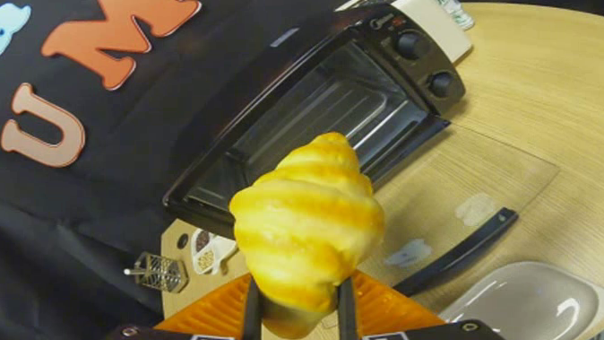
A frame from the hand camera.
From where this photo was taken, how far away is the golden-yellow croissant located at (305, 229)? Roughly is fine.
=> 12 cm
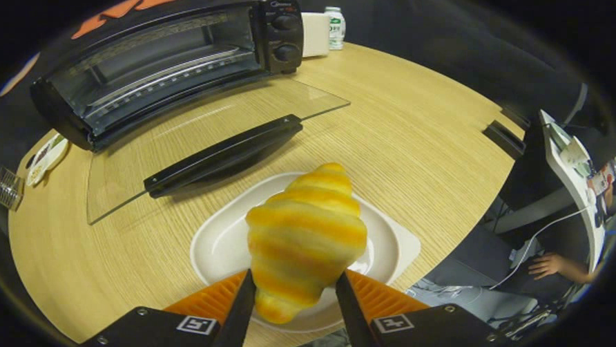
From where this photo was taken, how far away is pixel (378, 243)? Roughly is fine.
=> 19 cm
